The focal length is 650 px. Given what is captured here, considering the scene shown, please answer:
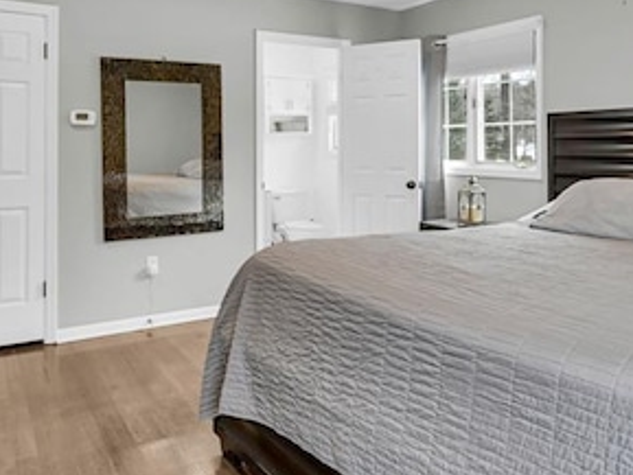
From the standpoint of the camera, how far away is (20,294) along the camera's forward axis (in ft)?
14.9

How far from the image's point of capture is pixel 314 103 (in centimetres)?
713

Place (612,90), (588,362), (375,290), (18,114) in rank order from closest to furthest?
(588,362), (375,290), (612,90), (18,114)

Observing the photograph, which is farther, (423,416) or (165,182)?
(165,182)

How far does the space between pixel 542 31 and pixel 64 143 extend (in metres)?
3.21

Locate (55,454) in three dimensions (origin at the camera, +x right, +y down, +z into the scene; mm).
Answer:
(-1012, 858, 2955)

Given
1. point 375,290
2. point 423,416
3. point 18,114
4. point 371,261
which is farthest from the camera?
point 18,114

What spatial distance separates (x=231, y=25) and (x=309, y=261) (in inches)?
123

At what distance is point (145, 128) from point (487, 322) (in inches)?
147

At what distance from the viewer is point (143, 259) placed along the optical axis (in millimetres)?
4860

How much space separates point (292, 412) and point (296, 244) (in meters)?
0.74

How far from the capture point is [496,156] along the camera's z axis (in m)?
4.63

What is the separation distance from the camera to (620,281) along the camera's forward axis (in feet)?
6.08

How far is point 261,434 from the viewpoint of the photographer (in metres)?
2.40

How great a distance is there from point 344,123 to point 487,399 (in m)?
4.21

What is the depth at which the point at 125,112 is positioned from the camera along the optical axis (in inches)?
184

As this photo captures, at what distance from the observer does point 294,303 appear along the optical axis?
2204mm

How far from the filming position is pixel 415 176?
16.2 ft

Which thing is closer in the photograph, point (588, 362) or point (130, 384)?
point (588, 362)

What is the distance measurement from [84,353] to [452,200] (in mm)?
2706

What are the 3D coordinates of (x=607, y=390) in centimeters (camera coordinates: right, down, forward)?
(53, 28, 112)

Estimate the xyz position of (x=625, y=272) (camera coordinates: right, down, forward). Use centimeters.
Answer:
(101, 12, 199)
